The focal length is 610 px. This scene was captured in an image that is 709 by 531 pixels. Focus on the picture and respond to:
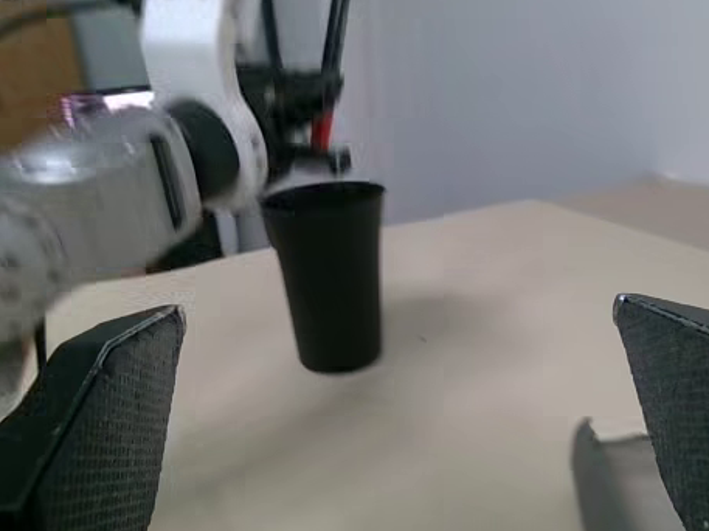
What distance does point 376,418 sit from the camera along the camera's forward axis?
1.123 feet

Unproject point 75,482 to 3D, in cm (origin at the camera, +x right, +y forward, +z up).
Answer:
(-2.9, 6.1, -2.2)

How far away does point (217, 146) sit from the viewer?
0.27m

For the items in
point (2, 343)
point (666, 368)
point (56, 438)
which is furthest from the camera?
point (2, 343)

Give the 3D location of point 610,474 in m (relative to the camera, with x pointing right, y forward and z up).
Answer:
(0.114, 0.272, -0.093)

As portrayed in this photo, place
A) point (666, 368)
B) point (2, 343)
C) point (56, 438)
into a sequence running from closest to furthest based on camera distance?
point (56, 438) → point (666, 368) → point (2, 343)

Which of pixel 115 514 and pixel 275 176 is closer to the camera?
pixel 115 514

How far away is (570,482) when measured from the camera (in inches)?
10.68

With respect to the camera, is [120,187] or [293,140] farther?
[293,140]

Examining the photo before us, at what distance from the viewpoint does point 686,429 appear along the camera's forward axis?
0.266 ft

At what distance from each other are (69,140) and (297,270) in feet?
0.54

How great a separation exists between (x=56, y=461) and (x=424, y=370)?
341 millimetres

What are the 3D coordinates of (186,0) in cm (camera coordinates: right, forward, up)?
(-7.1, 26.0, 11.1)

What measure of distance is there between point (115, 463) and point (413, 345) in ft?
1.18

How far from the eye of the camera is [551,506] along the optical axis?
0.852 feet

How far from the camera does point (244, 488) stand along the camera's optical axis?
0.29m

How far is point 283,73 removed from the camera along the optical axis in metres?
0.31

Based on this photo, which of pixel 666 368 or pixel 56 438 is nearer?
pixel 56 438

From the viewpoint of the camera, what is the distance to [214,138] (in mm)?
269

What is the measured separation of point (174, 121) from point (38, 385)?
0.671 ft

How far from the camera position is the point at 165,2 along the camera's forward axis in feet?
0.86

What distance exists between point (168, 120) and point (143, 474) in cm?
19.7
